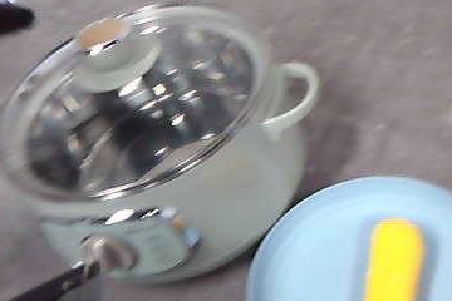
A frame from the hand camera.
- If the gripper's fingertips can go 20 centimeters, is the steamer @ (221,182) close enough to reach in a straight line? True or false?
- false
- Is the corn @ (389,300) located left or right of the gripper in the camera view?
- right
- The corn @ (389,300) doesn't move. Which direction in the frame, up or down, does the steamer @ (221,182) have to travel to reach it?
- down
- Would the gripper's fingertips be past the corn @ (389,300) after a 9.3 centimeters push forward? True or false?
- false
